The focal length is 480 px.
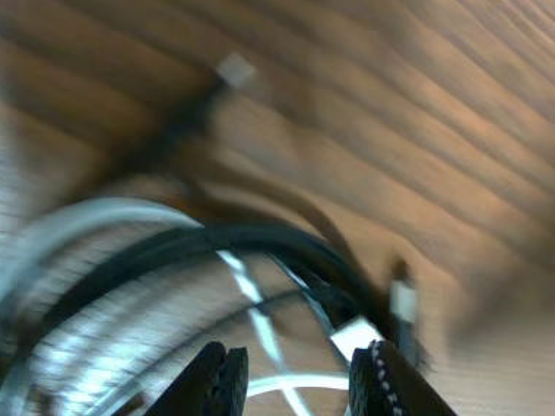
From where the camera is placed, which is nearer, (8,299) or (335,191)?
(8,299)

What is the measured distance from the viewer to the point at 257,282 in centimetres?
14.5

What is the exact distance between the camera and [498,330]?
193 millimetres

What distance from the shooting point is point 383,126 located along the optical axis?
145 millimetres

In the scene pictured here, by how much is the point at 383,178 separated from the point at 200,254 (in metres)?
0.062

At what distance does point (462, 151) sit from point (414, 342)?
73 mm

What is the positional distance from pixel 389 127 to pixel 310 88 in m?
0.030

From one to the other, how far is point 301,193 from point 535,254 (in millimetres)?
110

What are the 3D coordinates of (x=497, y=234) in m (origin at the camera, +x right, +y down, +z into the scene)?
(0.084, 0.010, 0.176)

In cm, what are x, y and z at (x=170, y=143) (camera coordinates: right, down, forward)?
(-2.8, -1.7, 12.4)

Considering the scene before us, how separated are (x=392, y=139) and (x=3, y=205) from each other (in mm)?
108

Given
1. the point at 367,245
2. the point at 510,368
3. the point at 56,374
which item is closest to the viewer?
the point at 56,374

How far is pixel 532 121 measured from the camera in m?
0.167

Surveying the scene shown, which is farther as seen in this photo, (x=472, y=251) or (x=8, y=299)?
(x=472, y=251)

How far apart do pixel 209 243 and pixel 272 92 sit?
0.045m

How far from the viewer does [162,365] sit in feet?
0.465

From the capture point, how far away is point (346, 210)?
0.149m

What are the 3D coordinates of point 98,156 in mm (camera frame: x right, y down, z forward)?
(-44, -13, 119)

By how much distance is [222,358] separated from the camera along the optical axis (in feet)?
0.286

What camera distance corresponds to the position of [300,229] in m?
0.145

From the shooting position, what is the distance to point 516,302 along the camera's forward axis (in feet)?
0.629

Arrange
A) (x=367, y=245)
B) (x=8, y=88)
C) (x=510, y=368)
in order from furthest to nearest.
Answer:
(x=510, y=368), (x=367, y=245), (x=8, y=88)

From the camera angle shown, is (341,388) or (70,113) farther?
(341,388)
